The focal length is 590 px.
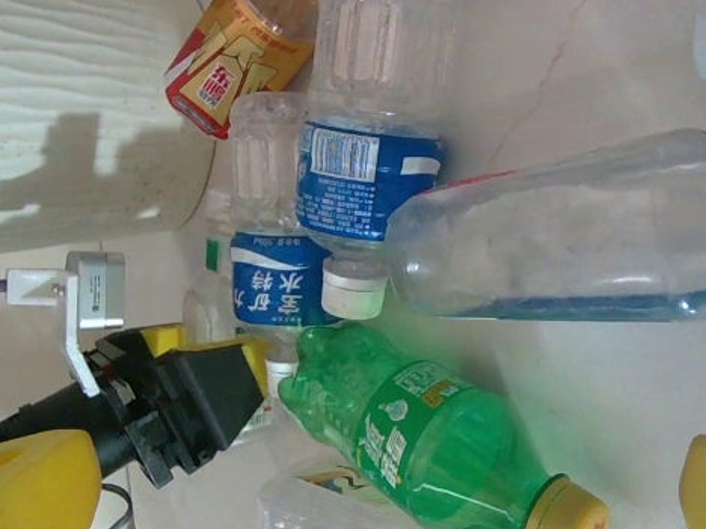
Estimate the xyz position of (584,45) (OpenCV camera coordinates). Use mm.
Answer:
(88, -83, 218)

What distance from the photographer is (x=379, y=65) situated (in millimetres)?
231

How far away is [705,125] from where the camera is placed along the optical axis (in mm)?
189

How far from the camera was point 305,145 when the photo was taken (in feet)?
0.838

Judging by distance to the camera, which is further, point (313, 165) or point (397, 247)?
point (313, 165)

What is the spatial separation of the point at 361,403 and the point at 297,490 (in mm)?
73

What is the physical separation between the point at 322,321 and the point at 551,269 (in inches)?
5.91

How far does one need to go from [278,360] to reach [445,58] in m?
0.178

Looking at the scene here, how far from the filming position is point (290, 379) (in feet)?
0.979

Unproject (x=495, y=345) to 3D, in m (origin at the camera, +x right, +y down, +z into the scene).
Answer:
(0.065, 0.037, 0.266)

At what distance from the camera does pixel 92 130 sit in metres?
0.390

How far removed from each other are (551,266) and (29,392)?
2.233 feet

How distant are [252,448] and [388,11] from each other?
0.339m

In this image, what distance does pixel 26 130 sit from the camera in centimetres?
36.3

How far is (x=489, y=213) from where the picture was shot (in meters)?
0.197

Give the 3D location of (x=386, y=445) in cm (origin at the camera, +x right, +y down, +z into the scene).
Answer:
(1.4, 7.2, 23.7)

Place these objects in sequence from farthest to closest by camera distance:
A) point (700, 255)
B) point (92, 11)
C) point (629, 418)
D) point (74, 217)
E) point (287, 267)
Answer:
point (74, 217) > point (92, 11) > point (287, 267) > point (629, 418) > point (700, 255)

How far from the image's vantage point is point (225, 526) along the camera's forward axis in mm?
504

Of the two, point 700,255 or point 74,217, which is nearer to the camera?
point 700,255

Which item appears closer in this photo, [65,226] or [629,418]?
[629,418]

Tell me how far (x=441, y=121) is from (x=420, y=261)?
0.077 metres

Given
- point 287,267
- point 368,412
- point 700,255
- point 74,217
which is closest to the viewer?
point 700,255

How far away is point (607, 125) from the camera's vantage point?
8.46 inches
